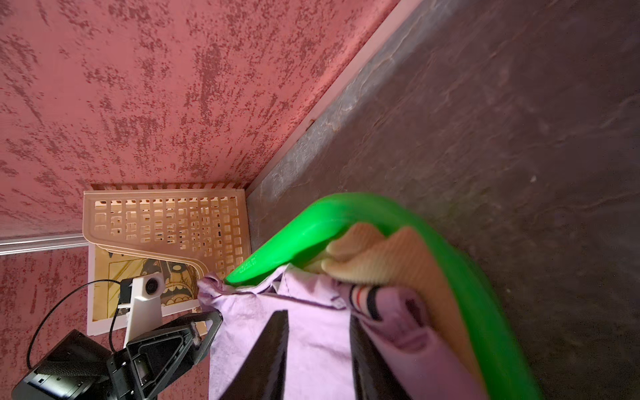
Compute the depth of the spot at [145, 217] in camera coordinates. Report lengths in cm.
Its depth is about 43.9 centimetres.
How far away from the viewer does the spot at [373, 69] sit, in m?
Its depth is about 0.214 metres.
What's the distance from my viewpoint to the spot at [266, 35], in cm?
Somewhere near 21.1 centimetres.
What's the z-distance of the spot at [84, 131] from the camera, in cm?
27.4 centimetres or so.
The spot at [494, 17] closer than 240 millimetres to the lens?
Yep.
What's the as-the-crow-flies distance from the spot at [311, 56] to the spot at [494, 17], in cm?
About 16.2 centimetres.
